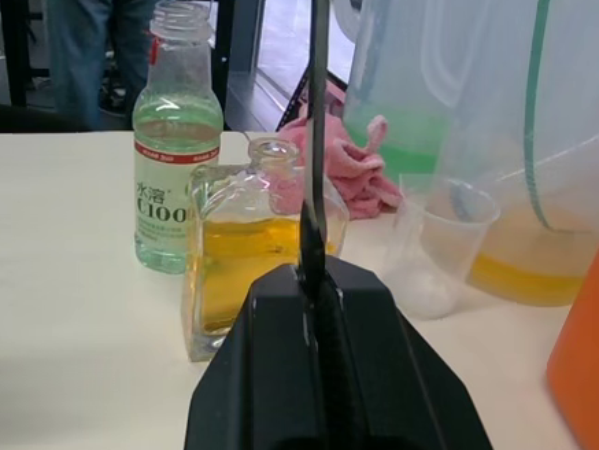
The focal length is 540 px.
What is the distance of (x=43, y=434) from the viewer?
10.93 inches

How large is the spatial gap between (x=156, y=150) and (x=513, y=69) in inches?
11.33

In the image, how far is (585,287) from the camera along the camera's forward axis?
356 mm

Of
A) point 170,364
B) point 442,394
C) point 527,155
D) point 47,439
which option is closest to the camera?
point 442,394

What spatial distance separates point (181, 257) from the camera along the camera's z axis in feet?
1.36

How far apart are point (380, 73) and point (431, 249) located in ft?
0.84

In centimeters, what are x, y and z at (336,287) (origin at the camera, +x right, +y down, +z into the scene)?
(0.5, 0.9, 7.8)

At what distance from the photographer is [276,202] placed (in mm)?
327

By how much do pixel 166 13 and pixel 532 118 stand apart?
0.29 meters

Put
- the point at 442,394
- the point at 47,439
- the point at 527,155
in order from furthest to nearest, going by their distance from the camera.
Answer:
the point at 527,155
the point at 47,439
the point at 442,394

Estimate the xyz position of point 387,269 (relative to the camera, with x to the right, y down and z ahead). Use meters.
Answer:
(0.072, 0.037, 0.453)

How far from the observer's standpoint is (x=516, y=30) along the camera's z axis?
0.43 meters

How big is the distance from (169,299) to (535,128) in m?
0.32

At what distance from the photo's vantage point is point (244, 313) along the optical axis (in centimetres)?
7.5

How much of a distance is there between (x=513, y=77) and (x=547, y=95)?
0.099 feet

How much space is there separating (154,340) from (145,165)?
0.414 feet

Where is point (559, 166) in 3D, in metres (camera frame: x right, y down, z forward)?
(0.210, -0.047, 0.451)

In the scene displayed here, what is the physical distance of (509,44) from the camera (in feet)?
1.44

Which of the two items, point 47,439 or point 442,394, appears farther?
point 47,439

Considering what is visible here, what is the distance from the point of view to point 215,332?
1.124 feet

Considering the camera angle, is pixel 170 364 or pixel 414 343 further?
pixel 170 364

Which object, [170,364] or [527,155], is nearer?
[170,364]

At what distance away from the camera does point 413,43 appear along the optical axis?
0.54 m
